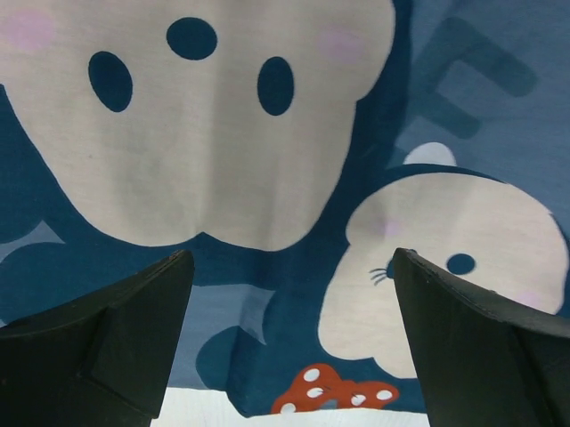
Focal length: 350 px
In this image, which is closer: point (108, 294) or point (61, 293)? Point (108, 294) is closest.
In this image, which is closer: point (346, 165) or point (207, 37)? Point (207, 37) is closest.
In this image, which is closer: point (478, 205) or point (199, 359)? Point (478, 205) is closest.
